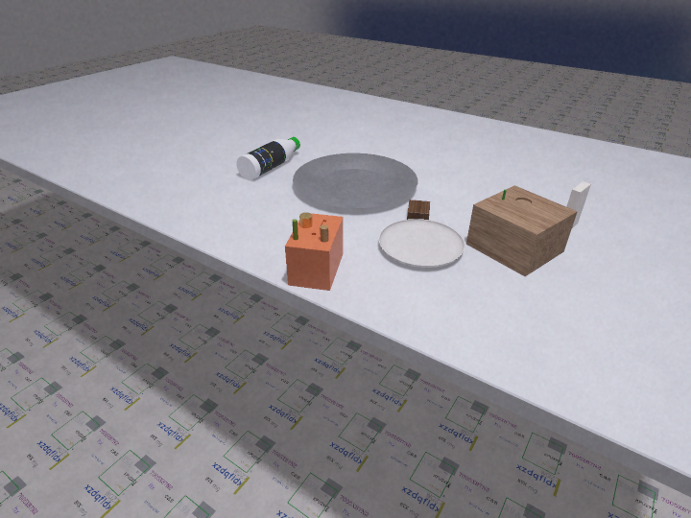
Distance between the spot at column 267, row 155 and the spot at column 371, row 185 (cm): 23cm
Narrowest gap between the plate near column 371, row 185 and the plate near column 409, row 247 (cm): 5cm
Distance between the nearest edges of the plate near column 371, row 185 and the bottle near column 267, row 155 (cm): 5cm
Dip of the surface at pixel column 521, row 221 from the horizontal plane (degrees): 1 deg
